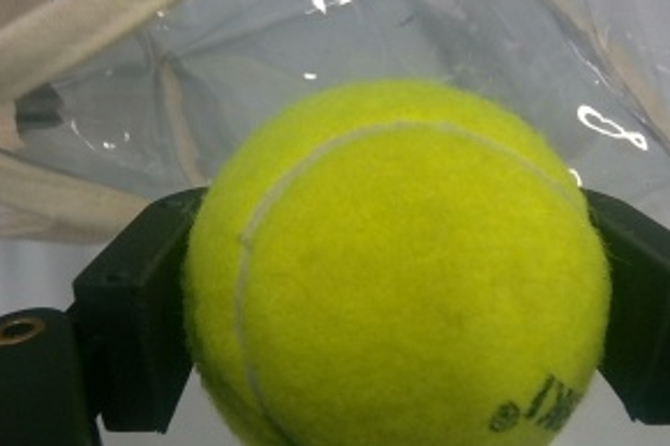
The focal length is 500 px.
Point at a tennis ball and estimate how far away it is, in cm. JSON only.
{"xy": [396, 271], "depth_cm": 5.0}
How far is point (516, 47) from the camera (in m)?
0.296
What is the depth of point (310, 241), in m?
0.051
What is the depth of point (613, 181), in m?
0.258
